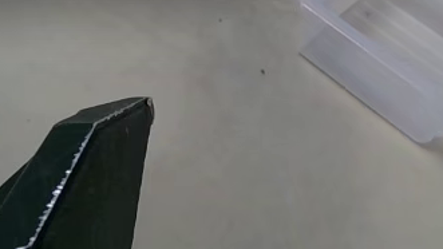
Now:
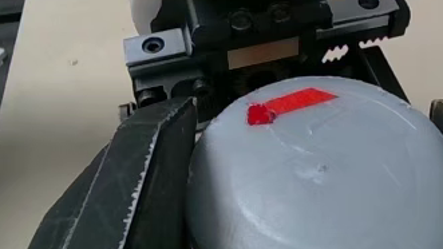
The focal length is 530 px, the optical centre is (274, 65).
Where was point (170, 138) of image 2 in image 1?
on the gripper
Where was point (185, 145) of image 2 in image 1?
on the gripper
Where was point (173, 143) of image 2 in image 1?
on the gripper
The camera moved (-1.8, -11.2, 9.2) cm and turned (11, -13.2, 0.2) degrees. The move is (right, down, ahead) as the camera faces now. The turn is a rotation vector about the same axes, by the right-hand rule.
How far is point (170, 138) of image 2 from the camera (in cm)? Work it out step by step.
Same point in image 1: it moves with the camera, so can't triangulate
Depth by eye ≈ 8.0 cm
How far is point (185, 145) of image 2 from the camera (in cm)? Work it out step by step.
Same point in image 1: it moves with the camera, so can't triangulate
Depth by eye ≈ 8.9 cm
